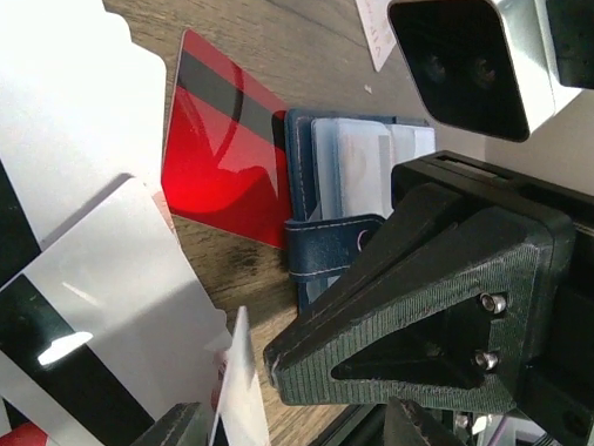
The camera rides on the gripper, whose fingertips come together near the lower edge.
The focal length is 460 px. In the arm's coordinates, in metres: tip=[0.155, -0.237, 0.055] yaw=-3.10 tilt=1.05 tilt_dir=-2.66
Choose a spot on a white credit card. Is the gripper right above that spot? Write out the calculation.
White credit card: pixel (96, 339)
Where the gripper would land: (145, 389)
Error right in the picture ≈ -0.014 m
Error up in the picture ≈ 0.017 m
Picture right, in the arm's axes = (cos(yaw), sin(yaw)) = (cos(-3.10), sin(-3.10)) = (-0.999, -0.042)
Picture up, in the arm's axes = (-sin(yaw), cos(yaw)) = (0.042, -0.999)
Move = error right * picture right + error up * picture up = -0.014 * (-0.999, -0.042) + 0.017 * (0.042, -0.999) = (0.015, -0.016) m
Target = tip + move = (0.155, -0.237) + (0.015, -0.016) = (0.170, -0.253) m
Length of the move = sqrt(0.015^2 + (-0.016)^2) = 0.022 m
Lined up (within 0.02 m)? 0.022 >= 0.02, so no
